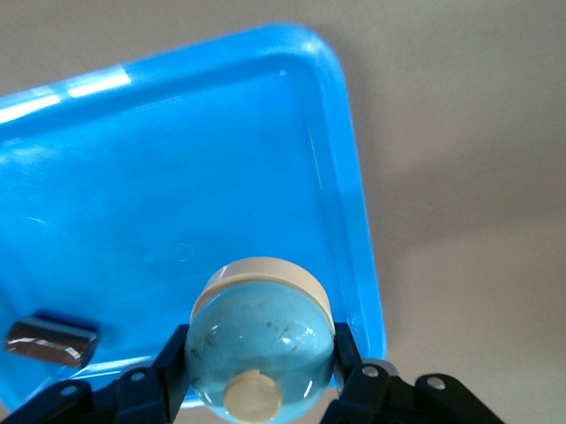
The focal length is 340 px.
Operator: What's the distance from my viewpoint to the blue bell at (x=262, y=344) (millimetres)? Leave out the unit.
Robot: 113
Operator: Estimate depth: point (x=32, y=259). I need it in millimetres. Leave out the unit.
Robot: 270
Operator: By how much does the camera's distance to point (x=23, y=64) exceed its distance to point (x=329, y=62) (millimetres)? Leave out the unit.
Robot: 36
Operator: Need depth of point (x=203, y=181) from the camera. I need it in millimetres. Leave out the unit.
Robot: 240
Operator: How far away from the viewer does point (x=432, y=74) sit (millimetres)? Leave out the unit.
Robot: 211
Operator: How far is the blue bell at (x=262, y=344) located from point (x=378, y=312) (millimetres)? Leave out the unit.
Robot: 151
